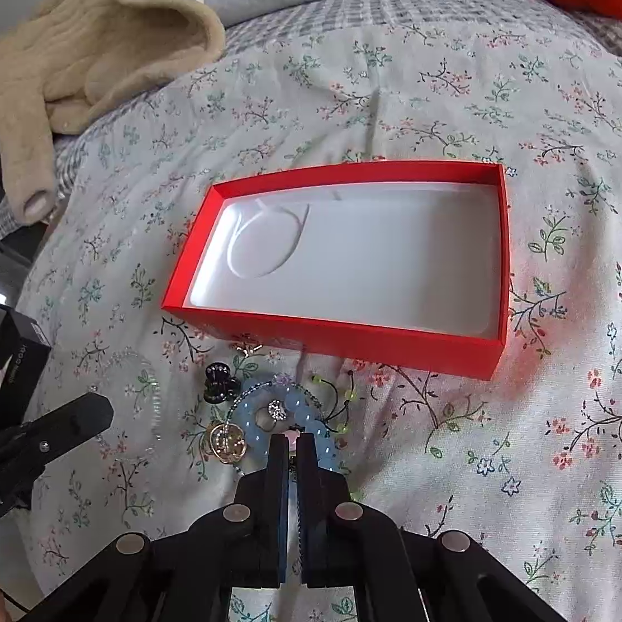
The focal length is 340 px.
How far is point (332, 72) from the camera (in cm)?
27.9
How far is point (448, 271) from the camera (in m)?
0.140
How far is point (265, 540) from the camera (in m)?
0.072
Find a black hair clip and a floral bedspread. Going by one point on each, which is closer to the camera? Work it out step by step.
Black hair clip: pixel (217, 383), depth ≈ 20.8 cm
Floral bedspread: pixel (583, 399), depth ≈ 12.8 cm
Compare the depths: 12.8 < 20.8
Closer to the camera: floral bedspread
